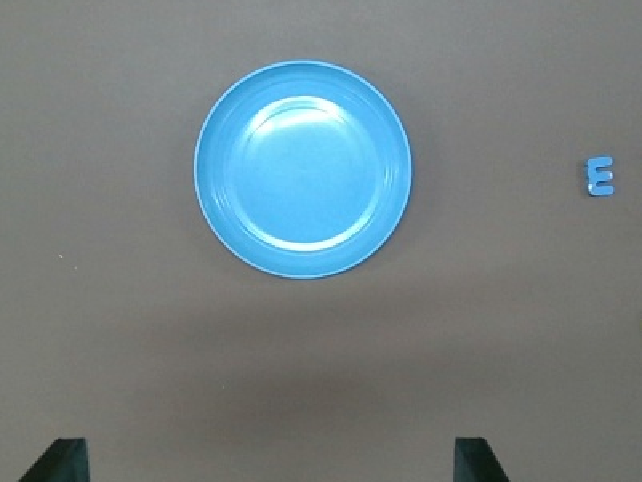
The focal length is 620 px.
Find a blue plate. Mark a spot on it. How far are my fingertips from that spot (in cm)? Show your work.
Where the fingertips would meet: at (273, 453), depth ≈ 16.4 cm
Blue plate: at (301, 159), depth ≈ 57.9 cm
Ahead = object depth - fingertip depth = 57.9 - 16.4 = 41.5 cm
Right of the fingertips ≈ 0.1 cm
Down from the fingertips ≈ -11.7 cm
Total distance = √(ahead² + right² + down²) = √(41.5² + 0.1² + (-11.7)²) = 43.1 cm
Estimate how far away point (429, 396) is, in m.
0.608
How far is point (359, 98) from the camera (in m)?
0.565
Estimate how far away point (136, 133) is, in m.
0.583
